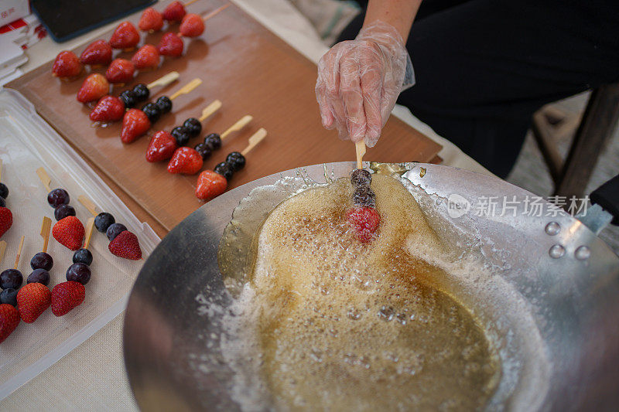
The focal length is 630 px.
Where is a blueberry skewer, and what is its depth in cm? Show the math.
Location: (225, 170)
Edge pixels: (197, 197), (265, 130)
Size in the image = √((265 - 197)² + (197 - 130)²) = 95 px
Real size ≈ 10.3 cm
Depth = focal length × real size / size in the image = 630 × 10.3 / 95 = 68.3 cm
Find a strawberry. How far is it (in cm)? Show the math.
Location: (33, 301)
Edge pixels: (23, 320), (42, 284)
Size in the image = √((42 - 23)² + (320 - 284)²) = 41 px
Real size ≈ 3.7 cm
Depth = focal length × real size / size in the image = 630 × 3.7 / 41 = 56.9 cm
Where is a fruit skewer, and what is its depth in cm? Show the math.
Location: (74, 279)
Edge pixels: (59, 315), (94, 218)
Size in the image = √((94 - 59)² + (315 - 218)²) = 103 px
Real size ≈ 9.6 cm
Depth = focal length × real size / size in the image = 630 × 9.6 / 103 = 58.7 cm
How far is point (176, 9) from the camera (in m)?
0.86
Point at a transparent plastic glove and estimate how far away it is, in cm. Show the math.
Location: (364, 83)
Edge pixels: (340, 137), (388, 24)
Size in the image = √((388 - 340)² + (137 - 24)²) = 123 px
Real size ≈ 12.5 cm
Depth = focal length × real size / size in the image = 630 × 12.5 / 123 = 64.0 cm
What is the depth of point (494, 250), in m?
0.56
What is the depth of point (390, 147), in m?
0.73
